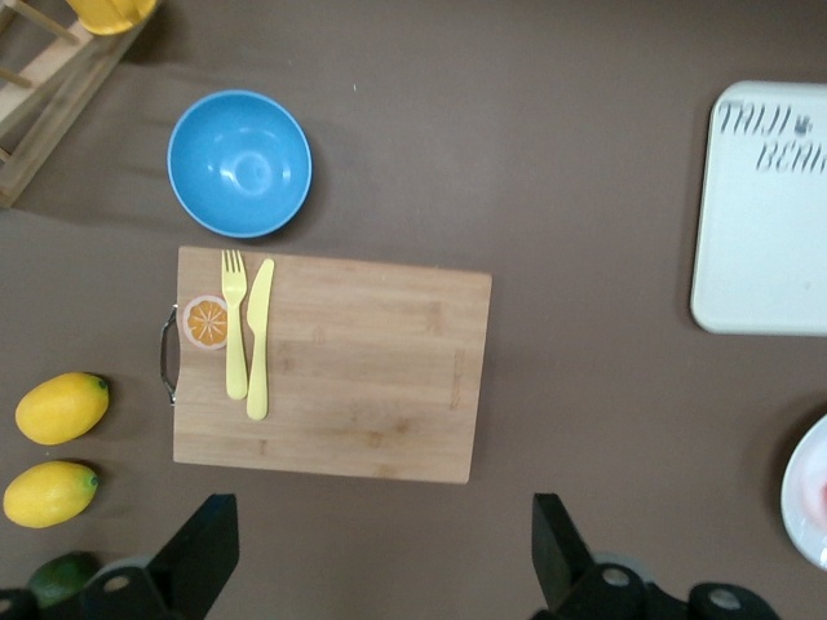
Is the orange at 204,313 small enough across to fit a 0.022 metres opening? no
